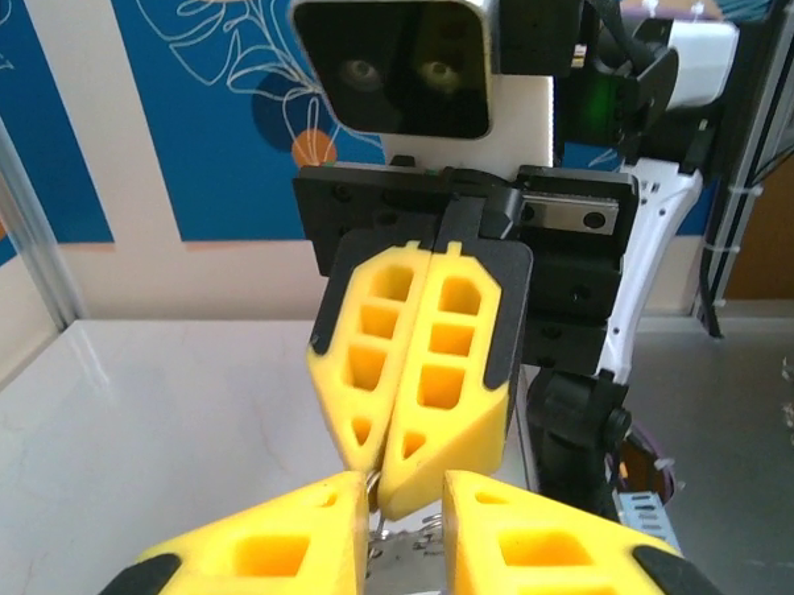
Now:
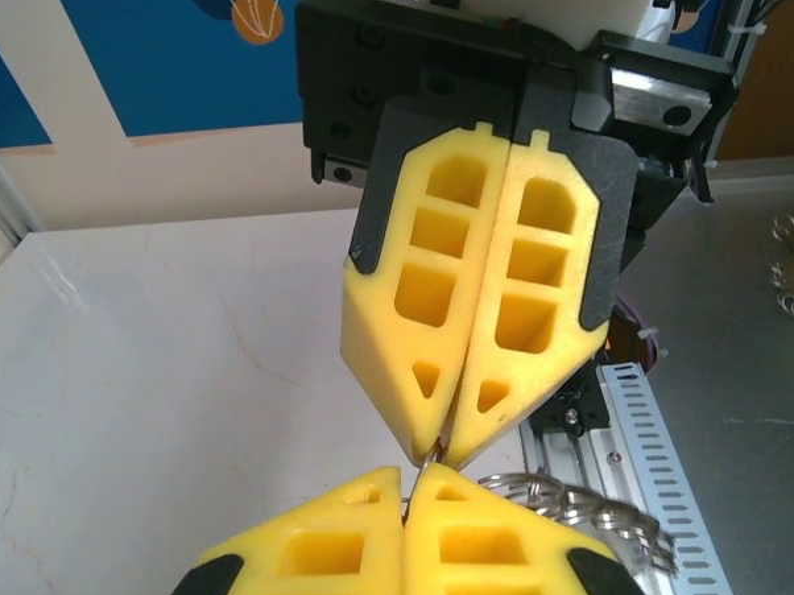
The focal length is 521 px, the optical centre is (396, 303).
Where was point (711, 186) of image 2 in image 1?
[721, 323]
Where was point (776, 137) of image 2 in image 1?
[780, 283]
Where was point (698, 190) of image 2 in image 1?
[708, 324]
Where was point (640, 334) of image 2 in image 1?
[656, 464]
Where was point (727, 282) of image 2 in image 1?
[741, 418]
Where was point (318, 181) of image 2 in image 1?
moved
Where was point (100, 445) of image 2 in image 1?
[120, 537]
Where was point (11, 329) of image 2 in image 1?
[47, 411]
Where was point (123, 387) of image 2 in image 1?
[148, 478]
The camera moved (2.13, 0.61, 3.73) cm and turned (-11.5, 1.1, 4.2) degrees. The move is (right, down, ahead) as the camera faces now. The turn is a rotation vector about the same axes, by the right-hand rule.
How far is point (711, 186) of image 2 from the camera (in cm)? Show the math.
Same point in image 1: (721, 323)
Lens distortion: small
Corrected for the turn = (721, 323) rotated by (11.5, -1.1, -4.2) degrees = (709, 194)
Shift in y = 194 - 186 = 8 px, too small to triangulate
Estimated depth: about 71.4 cm
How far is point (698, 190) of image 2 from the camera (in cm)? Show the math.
Same point in image 1: (708, 324)
Lens distortion: small
Corrected for the turn = (708, 324) rotated by (11.5, -1.1, -4.2) degrees = (696, 196)
Shift in y = 196 - 190 = 6 px, too small to triangulate
Estimated depth: about 69.9 cm
